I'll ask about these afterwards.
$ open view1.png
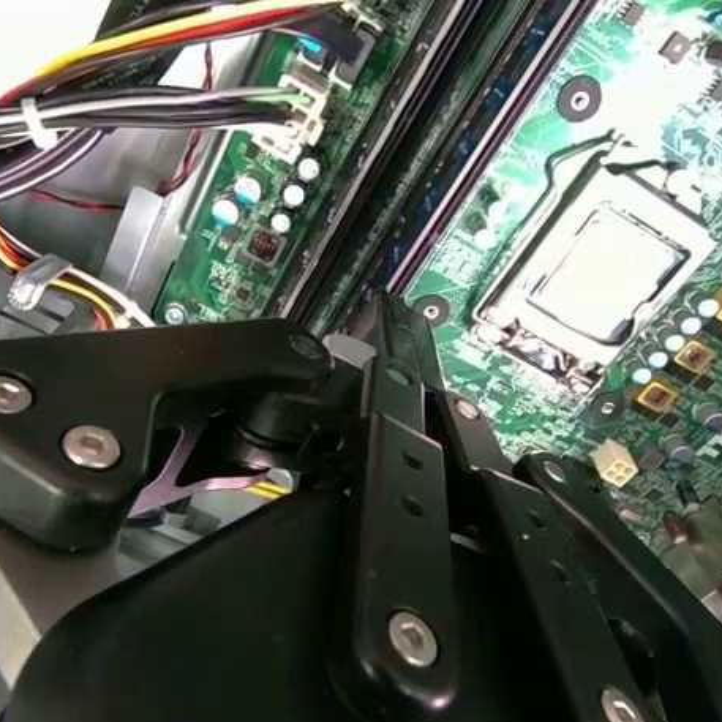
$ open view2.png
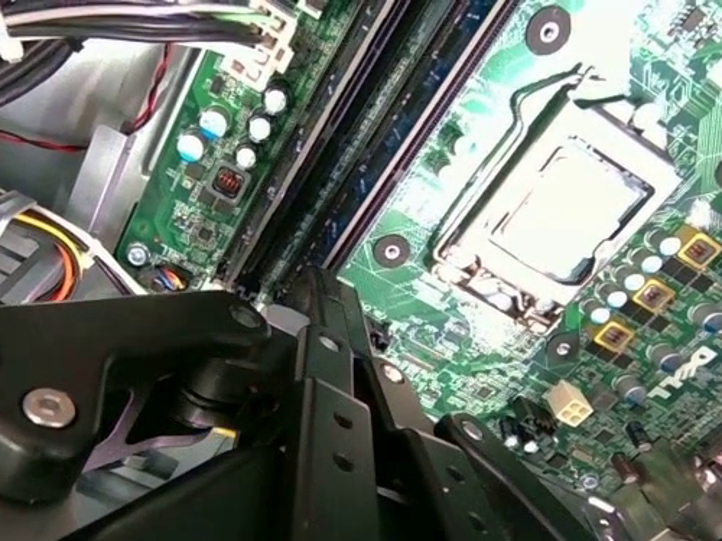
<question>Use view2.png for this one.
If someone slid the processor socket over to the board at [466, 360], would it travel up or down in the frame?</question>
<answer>Down</answer>
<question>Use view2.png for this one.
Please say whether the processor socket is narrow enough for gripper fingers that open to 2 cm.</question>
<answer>No</answer>
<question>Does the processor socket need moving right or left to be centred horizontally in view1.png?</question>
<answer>Left</answer>
